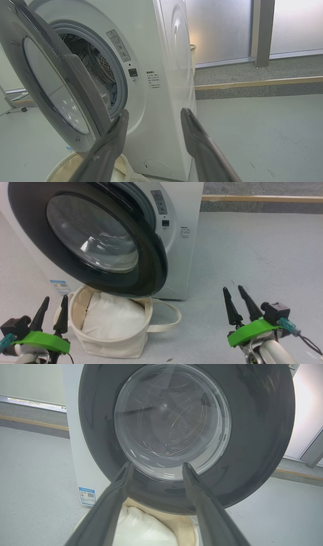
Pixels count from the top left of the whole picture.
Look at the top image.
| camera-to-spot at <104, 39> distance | 38.7 centimeters. |
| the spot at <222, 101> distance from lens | 108.0 centimeters. |
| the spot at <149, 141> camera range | 50.3 centimeters. |
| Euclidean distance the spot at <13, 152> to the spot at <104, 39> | 126.7 centimeters. |
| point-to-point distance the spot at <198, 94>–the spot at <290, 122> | 55.3 centimeters. |
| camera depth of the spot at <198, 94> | 113.3 centimeters. |
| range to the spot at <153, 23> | 32.3 centimeters. |
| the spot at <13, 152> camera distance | 98.1 centimeters. |
